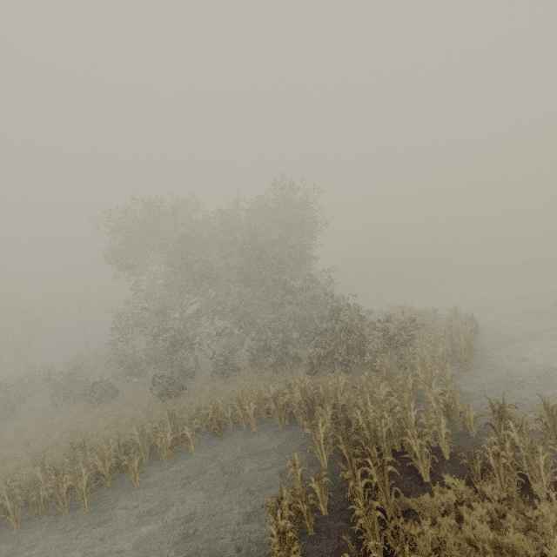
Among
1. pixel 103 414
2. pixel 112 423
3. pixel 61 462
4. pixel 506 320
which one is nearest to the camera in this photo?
pixel 61 462

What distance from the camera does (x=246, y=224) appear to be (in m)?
28.4

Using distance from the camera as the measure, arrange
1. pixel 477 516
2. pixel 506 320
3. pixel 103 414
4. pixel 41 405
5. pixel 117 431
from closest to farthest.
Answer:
pixel 477 516 → pixel 117 431 → pixel 103 414 → pixel 506 320 → pixel 41 405

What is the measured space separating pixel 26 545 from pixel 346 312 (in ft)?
55.7

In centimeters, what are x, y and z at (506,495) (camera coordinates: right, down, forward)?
(578, 552, 707)

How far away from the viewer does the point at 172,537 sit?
868 cm

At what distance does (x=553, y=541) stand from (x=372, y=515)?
365 centimetres

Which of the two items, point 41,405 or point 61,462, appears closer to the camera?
point 61,462

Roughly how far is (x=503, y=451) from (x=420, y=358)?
7.09 meters

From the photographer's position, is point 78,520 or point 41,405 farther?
point 41,405

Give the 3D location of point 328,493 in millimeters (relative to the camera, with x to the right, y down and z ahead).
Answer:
(1480, 6343, 8234)

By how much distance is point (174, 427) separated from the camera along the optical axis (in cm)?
1395

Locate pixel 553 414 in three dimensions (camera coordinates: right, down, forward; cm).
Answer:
(851, 422, 863)

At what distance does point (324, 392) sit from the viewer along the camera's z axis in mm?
13898

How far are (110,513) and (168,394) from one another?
1107 cm

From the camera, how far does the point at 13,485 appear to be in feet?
35.5

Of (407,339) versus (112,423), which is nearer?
(407,339)

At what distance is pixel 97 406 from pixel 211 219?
18622 millimetres

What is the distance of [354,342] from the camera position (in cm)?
1752

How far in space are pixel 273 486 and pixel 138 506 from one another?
5242 millimetres

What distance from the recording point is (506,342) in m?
18.6

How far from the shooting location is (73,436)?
687 inches
